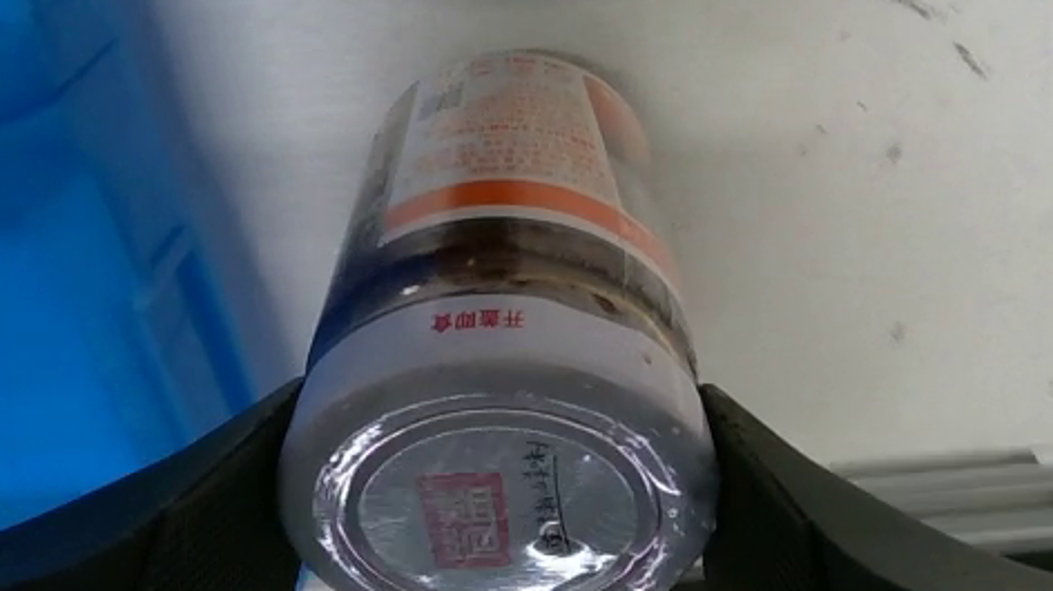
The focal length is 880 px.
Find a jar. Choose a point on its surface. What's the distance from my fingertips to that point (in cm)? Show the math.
Where the fingertips would meet: pixel (507, 405), depth ≈ 14.9 cm
Jar: pixel (494, 507), depth ≈ 11.6 cm
Forward = object depth - fingertip depth = 11.6 - 14.9 = -3.3 cm
Right of the fingertips ≈ 0.0 cm
Down from the fingertips ≈ 1.0 cm
Total distance = √(forward² + right² + down²) = √((-3.3)² + 0.0² + 1.0²) = 3.4 cm
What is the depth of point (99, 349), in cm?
16.5
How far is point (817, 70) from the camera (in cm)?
19.6
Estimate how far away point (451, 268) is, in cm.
11.6
